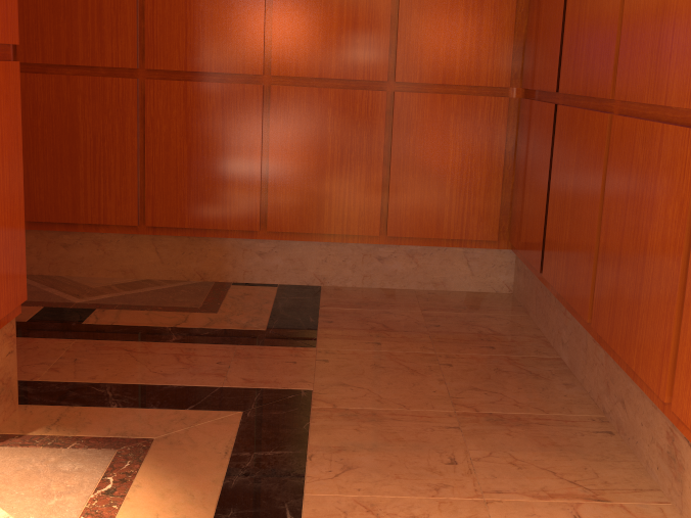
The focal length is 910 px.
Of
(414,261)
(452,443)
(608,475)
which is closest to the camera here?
(608,475)

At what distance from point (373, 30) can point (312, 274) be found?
1.31 m

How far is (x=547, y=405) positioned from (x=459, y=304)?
139 centimetres

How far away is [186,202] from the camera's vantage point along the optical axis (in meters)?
4.72

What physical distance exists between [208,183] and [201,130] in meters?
0.27

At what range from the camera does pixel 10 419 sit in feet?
9.64

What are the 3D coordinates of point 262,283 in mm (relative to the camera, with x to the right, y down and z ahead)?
(-444, 131, 4865)

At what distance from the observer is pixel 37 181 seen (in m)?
4.70

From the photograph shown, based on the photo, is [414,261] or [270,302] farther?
[414,261]

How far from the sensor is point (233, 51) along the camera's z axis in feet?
15.0

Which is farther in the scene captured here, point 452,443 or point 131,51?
point 131,51

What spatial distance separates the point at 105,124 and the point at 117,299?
914 mm

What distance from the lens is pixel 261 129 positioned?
4.64 m

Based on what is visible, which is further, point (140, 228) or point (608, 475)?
point (140, 228)

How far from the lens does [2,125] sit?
2.68m

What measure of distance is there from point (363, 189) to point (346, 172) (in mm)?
128

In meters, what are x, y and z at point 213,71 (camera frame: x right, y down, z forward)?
(-0.66, -0.95, 4.58)

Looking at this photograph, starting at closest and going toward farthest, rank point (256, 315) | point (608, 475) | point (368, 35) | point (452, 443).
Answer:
1. point (608, 475)
2. point (452, 443)
3. point (256, 315)
4. point (368, 35)

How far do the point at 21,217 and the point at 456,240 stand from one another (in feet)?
8.21

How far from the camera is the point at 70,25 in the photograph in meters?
4.53

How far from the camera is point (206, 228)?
475 cm

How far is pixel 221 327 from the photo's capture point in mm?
4030

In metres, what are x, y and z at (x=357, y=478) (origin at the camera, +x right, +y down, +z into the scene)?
(0.03, 0.63, 2.60)
